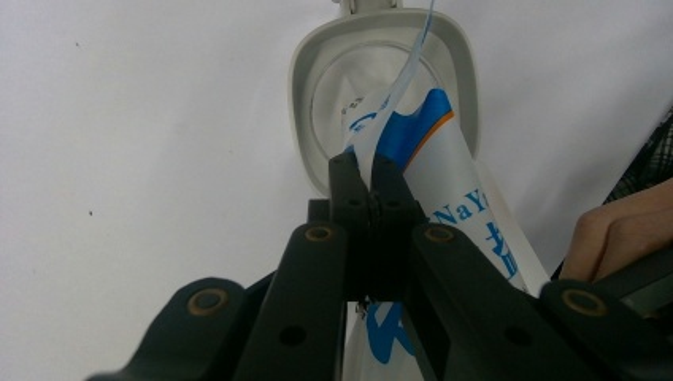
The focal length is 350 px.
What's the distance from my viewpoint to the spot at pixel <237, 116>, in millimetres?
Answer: 235 mm
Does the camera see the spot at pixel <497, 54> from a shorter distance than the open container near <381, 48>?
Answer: No
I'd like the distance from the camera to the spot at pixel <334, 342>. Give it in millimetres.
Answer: 51 mm
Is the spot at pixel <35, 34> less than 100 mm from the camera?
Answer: No
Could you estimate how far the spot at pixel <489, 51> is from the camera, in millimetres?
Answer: 231 mm
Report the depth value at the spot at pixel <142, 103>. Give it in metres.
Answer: 0.232 m
